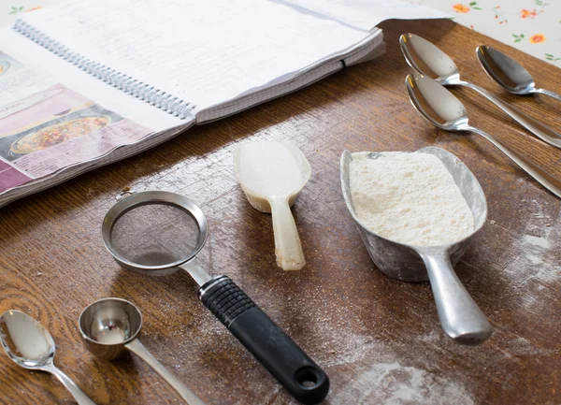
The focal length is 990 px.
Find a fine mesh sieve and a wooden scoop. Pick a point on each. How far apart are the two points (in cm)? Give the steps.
Fine mesh sieve: at (154, 232), depth ≈ 77.1 cm
Wooden scoop: at (275, 191), depth ≈ 78.3 cm
Offset in the image plane ≈ 9.9 cm
Depth offset = 78.3 - 77.1 = 1.2 cm
Distance = sqrt(offset in the image plane^2 + depth offset^2) = sqrt(9.9^2 + 1.2^2) = 10.0 cm
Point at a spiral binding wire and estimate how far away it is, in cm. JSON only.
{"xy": [108, 74], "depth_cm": 96.6}
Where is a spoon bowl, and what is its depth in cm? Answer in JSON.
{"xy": [109, 326], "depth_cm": 70.5}
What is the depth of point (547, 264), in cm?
76.7
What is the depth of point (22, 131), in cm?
88.0
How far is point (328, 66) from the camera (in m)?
0.987
